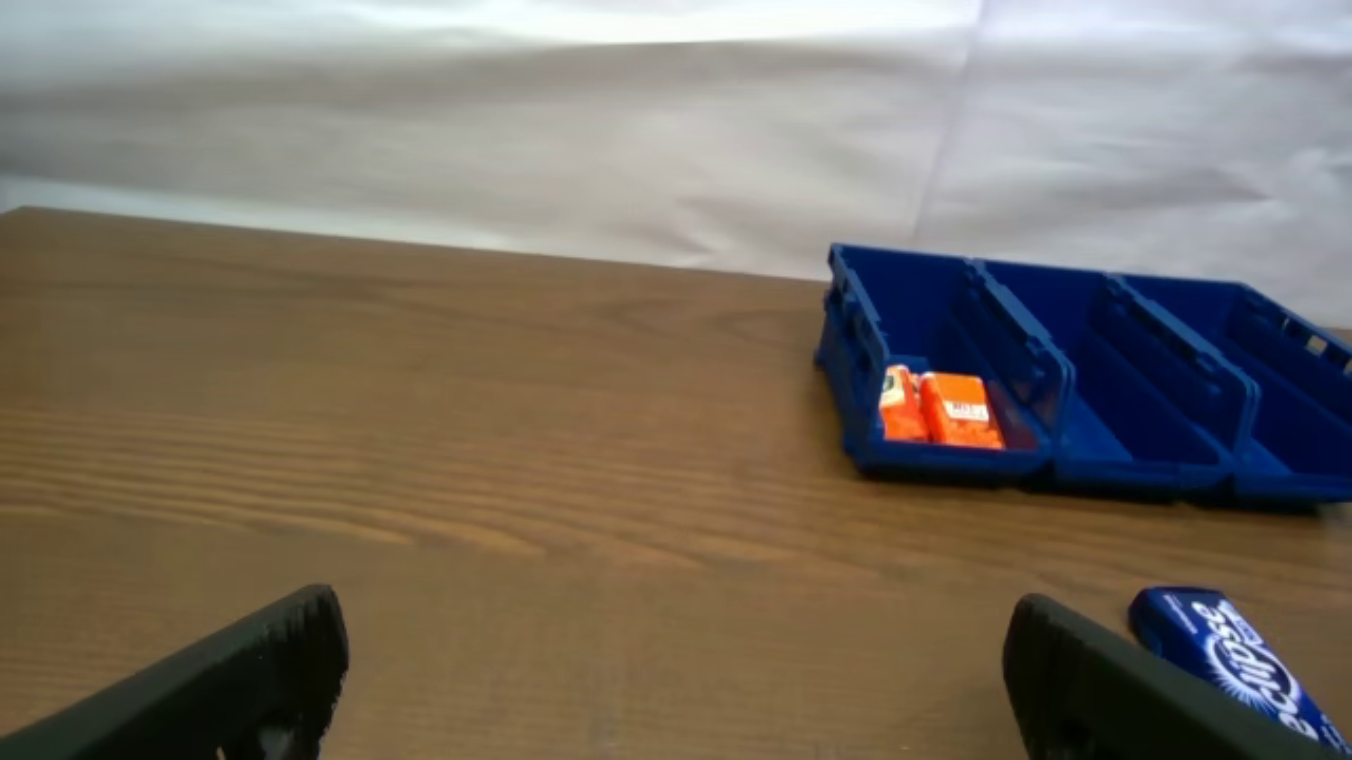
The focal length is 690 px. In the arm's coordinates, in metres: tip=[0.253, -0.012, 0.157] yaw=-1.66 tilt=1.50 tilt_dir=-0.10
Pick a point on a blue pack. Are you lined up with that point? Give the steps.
Blue pack: pixel (1190, 625)
Going straight down, the gripper lands: below the picture
Offset right in the picture ≈ 0.227 m
Offset up in the picture ≈ 0.138 m
Picture right, in the arm's axes = (cos(yaw), sin(yaw)) = (cos(-1.66), sin(-1.66)) = (-0.089, -0.996)
Picture up, in the arm's axes = (-sin(yaw), cos(yaw)) = (0.996, -0.089)
Move = offset right × picture right + offset up × picture up = 0.227 × (-0.089, -0.996) + 0.138 × (0.996, -0.089) = (0.117, -0.238) m
Goal = tip + move = (0.253, -0.012) + (0.117, -0.238) = (0.370, -0.250) m
Length of the move = √(0.117² + (-0.238)²) = 0.265 m
Lined up (within 0.02 m)? 0.265 ≥ 0.02, so no
